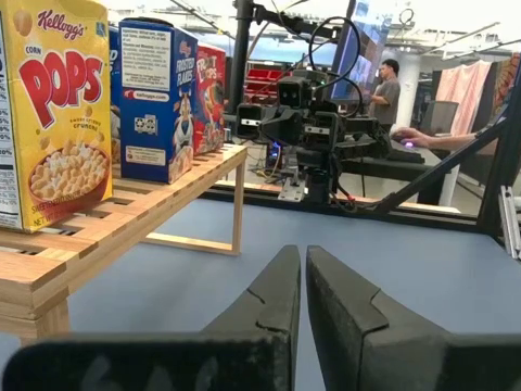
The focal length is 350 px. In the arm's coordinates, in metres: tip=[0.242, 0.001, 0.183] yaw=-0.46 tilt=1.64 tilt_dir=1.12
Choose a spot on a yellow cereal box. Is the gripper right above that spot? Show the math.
Yellow cereal box: at (23, 49)
Going straight down, the gripper lands: below the picture
Gap right in the picture ≈ -0.127 m
Gap up in the picture ≈ 0.067 m
Picture right, in the arm's axes = (cos(yaw), sin(yaw)) = (cos(-0.46), sin(-0.46)) = (0.896, -0.444)
Picture up, in the arm's axes = (-sin(yaw), cos(yaw)) = (0.444, 0.896)
Move = gap right * picture right + gap up * picture up = -0.127 * (0.896, -0.444) + 0.067 * (0.444, 0.896) = (-0.084, 0.116) m
Target = tip + move = (0.242, 0.001) + (-0.084, 0.116) = (0.158, 0.117) m
Length of the move = sqrt((-0.084)^2 + 0.116^2) = 0.143 m
Lined up (within 0.02 m)? 0.143 >= 0.02, so no
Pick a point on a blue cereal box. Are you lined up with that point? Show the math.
Blue cereal box: at (157, 47)
Going straight down, the gripper lands: below the picture
Gap right in the picture ≈ -0.100 m
Gap up in the picture ≈ 0.173 m
Picture right, in the arm's axes = (cos(yaw), sin(yaw)) = (cos(-0.46), sin(-0.46)) = (0.896, -0.444)
Picture up, in the arm's axes = (-sin(yaw), cos(yaw)) = (0.444, 0.896)
Move = gap right * picture right + gap up * picture up = -0.100 * (0.896, -0.444) + 0.173 * (0.444, 0.896) = (-0.013, 0.199) m
Target = tip + move = (0.242, 0.001) + (-0.013, 0.199) = (0.229, 0.200) m
Length of the move = sqrt((-0.013)^2 + 0.199^2) = 0.199 m
Lined up (within 0.02 m)? 0.199 >= 0.02, so no
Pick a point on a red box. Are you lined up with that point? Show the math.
Red box: at (208, 123)
Going straight down, the gripper lands: below the picture
Gap right in the picture ≈ -0.081 m
Gap up in the picture ≈ 0.295 m
Picture right, in the arm's axes = (cos(yaw), sin(yaw)) = (cos(-0.46), sin(-0.46)) = (0.896, -0.444)
Picture up, in the arm's axes = (-sin(yaw), cos(yaw)) = (0.444, 0.896)
Move = gap right * picture right + gap up * picture up = -0.081 * (0.896, -0.444) + 0.295 * (0.444, 0.896) = (0.058, 0.300) m
Target = tip + move = (0.242, 0.001) + (0.058, 0.300) = (0.300, 0.301) m
Length of the move = sqrt(0.058^2 + 0.300^2) = 0.306 m
Lined up (within 0.02 m)? 0.306 >= 0.02, so no
